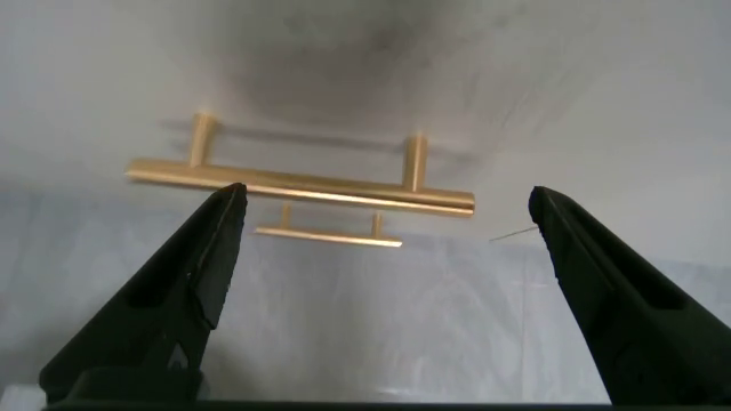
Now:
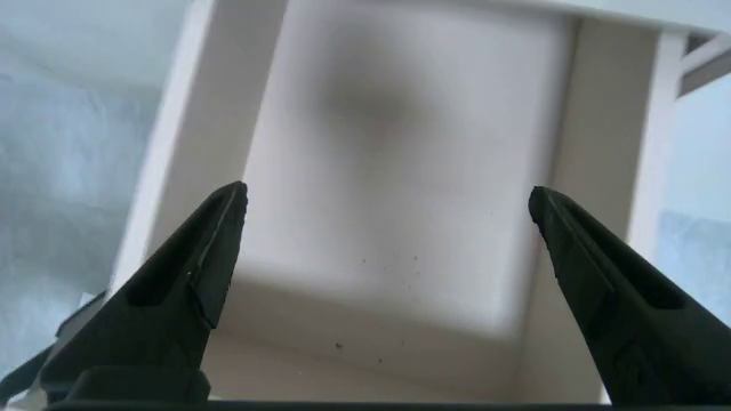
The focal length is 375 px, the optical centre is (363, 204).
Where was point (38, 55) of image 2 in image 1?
out of view
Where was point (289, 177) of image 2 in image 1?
hidden
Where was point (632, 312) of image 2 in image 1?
on the gripper
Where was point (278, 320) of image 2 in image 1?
out of view
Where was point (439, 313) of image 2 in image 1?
out of view
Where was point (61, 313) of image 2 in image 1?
out of view
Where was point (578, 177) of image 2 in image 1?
hidden
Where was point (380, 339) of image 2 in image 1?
out of view
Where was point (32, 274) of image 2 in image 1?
out of view
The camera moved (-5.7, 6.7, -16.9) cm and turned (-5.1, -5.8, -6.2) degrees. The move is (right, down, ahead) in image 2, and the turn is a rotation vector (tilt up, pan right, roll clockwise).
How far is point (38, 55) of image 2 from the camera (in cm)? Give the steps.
In image 1: out of view, so can't triangulate
Estimated depth ~ 52.0 cm
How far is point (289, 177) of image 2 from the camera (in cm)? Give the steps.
In image 1: hidden, so can't triangulate
Estimated depth ~ 38.8 cm
